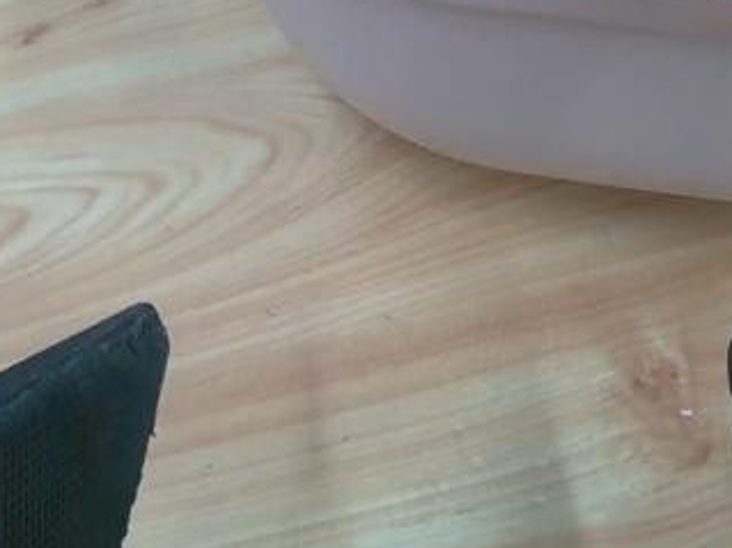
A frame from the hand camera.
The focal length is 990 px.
Give the depth of the surface at [593, 315] relative to the camera. Measure in centimeters.
22.9cm

Give the depth of the surface at [526, 358] relative to the camera. Measure in centimeters.
22.7cm

Give the depth of the surface at [35, 294] relative to the camera. Measure in centimeters.
25.7cm

Give the depth of the surface at [425, 118] relative to the camera. Measure in centimeters.
19.8cm

Give the depth of the surface at [379, 72] relative to the camera. Measure in centimeters.
19.0cm

Give the depth of the surface at [636, 514] relative to the camera. Measure in centimeters.
20.7cm

